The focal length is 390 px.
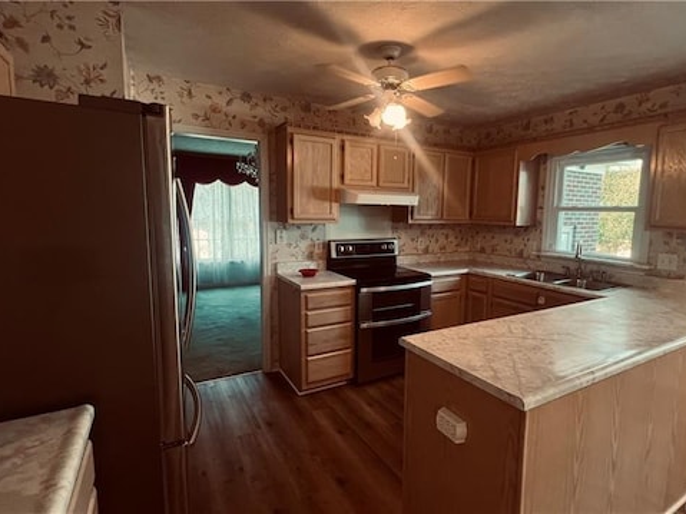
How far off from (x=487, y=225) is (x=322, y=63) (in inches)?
104

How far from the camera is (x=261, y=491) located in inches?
81.6

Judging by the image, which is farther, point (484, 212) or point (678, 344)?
point (484, 212)

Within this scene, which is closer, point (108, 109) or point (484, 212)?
point (108, 109)

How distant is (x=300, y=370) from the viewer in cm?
309

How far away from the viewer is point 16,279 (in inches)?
45.6

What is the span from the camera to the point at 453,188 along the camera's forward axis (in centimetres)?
396

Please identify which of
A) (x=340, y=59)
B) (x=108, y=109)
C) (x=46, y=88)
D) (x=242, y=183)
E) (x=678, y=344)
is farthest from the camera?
(x=242, y=183)

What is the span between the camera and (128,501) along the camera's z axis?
4.40 feet

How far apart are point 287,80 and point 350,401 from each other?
249 cm

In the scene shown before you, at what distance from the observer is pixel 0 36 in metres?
1.80

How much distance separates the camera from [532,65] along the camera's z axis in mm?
2402

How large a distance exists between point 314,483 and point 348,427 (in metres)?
0.55

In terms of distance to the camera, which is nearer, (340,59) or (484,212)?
(340,59)

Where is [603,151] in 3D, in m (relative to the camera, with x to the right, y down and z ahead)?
(2.27, -0.92, 3.13)

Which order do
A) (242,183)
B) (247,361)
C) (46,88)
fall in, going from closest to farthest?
(46,88) < (247,361) < (242,183)

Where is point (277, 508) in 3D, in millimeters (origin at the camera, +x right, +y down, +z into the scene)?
(-315, 1246, 1947)

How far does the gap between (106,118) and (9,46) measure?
1098mm

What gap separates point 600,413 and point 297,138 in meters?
2.73

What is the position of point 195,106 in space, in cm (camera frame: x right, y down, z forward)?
(-113, -117, 314)

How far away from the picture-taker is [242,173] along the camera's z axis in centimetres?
705

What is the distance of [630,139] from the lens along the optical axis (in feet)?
8.65

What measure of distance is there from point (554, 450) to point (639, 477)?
0.73 m
